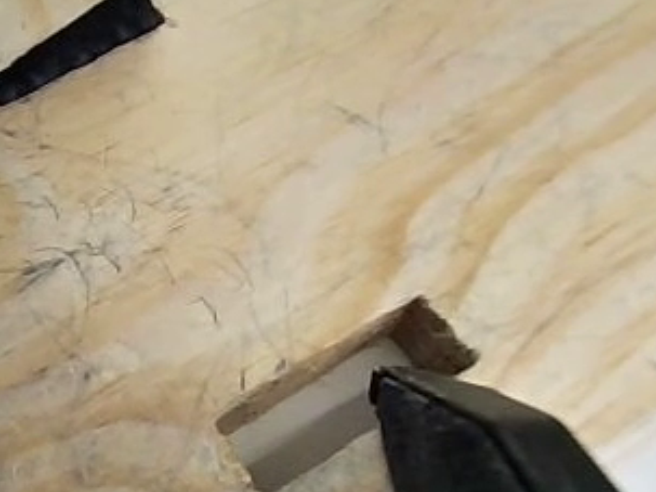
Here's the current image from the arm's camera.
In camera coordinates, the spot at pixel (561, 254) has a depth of 11.7 centimeters.
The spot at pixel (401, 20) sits 14.4 centimeters from the camera.
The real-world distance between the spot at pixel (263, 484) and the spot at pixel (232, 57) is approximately 8.5 centimeters.
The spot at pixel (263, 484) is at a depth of 9.3 centimeters.
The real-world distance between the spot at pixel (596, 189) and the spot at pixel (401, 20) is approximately 5.0 centimeters.
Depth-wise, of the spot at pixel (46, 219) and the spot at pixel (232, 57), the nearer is the spot at pixel (46, 219).
